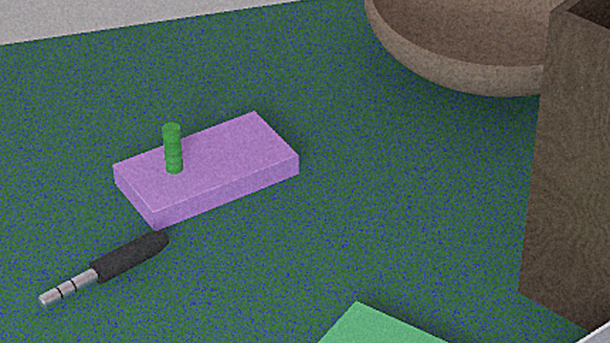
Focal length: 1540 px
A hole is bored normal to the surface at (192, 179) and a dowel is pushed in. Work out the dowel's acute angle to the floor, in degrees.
approximately 90°
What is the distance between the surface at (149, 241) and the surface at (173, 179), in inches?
approximately 1.7 inches
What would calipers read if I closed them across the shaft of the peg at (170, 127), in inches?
approximately 0.3 inches
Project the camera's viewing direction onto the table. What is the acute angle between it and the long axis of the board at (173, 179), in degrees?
approximately 59°
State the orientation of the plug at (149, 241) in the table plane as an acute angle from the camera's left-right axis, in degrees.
approximately 40°
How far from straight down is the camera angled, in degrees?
approximately 50°
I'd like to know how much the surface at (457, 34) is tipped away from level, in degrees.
approximately 0°
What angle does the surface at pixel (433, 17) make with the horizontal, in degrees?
approximately 29°
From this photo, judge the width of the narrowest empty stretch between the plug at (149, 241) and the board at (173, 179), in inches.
approximately 0.3 inches
